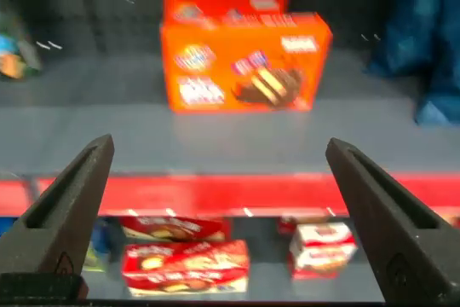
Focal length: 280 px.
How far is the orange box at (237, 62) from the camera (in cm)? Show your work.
Actual size ≈ 18.2 cm
Endpoints: (164, 63), (324, 61)
Apparent size = √((324 - 164)² + (63 - 61)²) = 160 px
Distance = focal length · actual size / apparent size = 280 · 18.2 / 160 = 31.9 cm
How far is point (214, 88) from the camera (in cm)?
33.4
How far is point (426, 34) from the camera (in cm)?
36.1
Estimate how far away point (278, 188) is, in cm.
28.1
